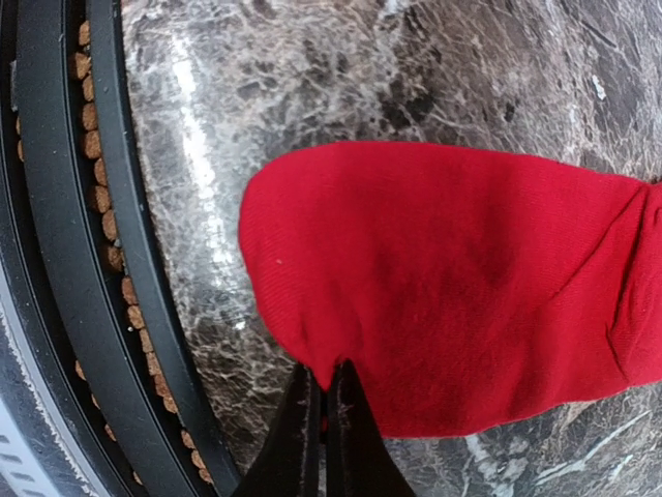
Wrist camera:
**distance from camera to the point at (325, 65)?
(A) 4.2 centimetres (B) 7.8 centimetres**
(B) 7.8 centimetres

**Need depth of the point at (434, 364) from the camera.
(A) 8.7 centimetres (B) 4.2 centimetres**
(A) 8.7 centimetres

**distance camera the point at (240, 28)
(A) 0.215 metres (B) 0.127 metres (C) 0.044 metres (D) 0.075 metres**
(D) 0.075 metres

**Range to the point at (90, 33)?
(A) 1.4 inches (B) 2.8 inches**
(B) 2.8 inches

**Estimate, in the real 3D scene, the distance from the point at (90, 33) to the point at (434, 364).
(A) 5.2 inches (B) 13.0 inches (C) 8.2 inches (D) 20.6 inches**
(A) 5.2 inches

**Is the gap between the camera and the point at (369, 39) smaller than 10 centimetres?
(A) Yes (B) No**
(A) Yes

